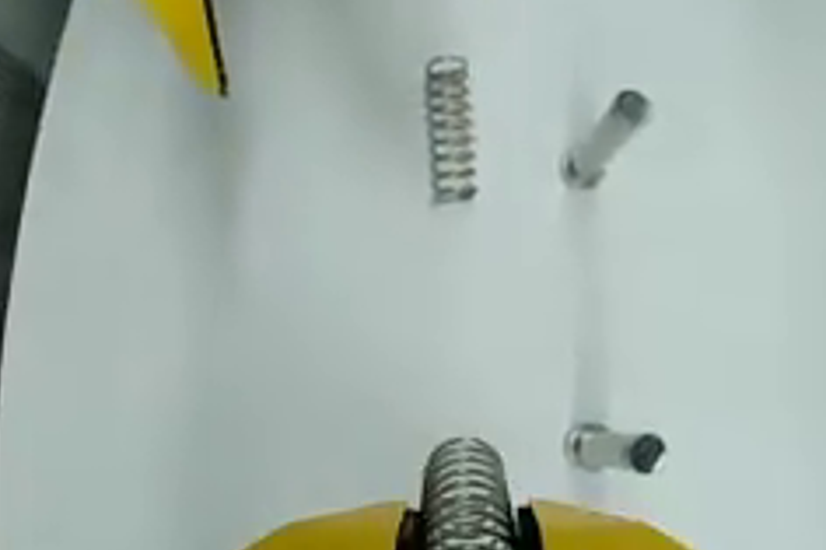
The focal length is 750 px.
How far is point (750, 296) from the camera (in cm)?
26.0
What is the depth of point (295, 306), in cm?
24.4
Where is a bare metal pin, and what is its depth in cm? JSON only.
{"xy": [589, 162], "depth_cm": 25.0}
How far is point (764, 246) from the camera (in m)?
0.266
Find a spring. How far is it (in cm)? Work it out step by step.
Pixel: (449, 96)
Endpoints: (446, 57), (454, 200)
Span in pixels = sqrt((454 - 446)^2 + (200 - 57)^2) = 143 px
True span ≈ 5.4 cm
Depth = focal length * true span / span in pixels = 750 * 5.4 / 143 = 28.3 cm
